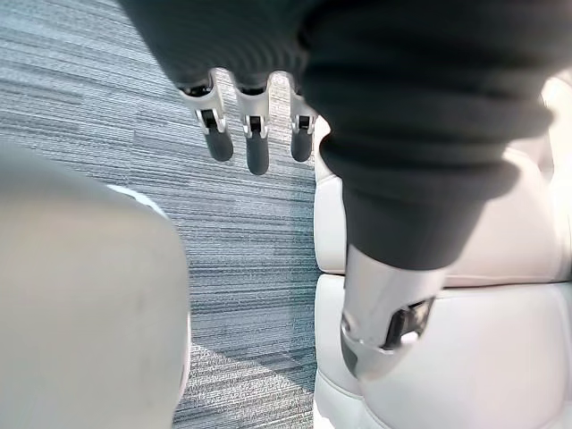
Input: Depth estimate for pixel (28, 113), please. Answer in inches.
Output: 19.5 in
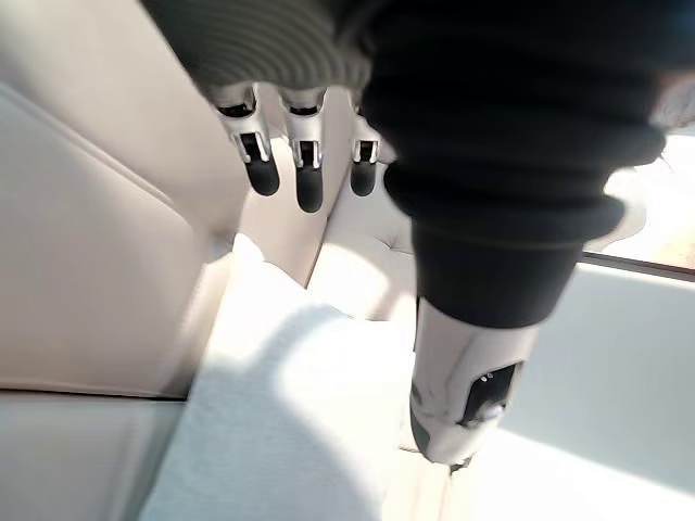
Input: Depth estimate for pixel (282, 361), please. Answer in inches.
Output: 15.1 in
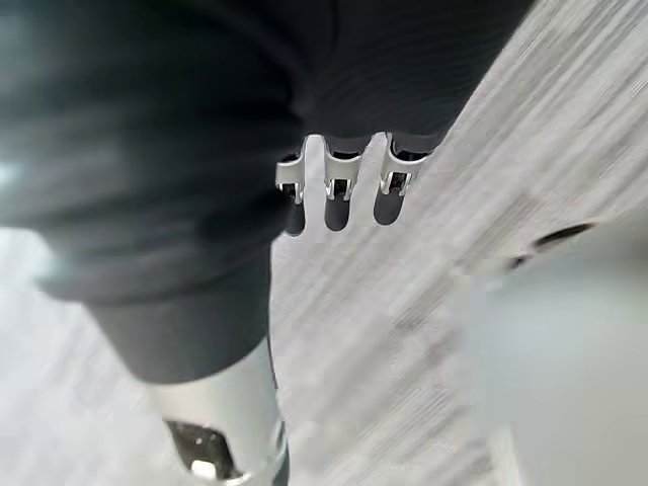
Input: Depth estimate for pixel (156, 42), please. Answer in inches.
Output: 1.5 in
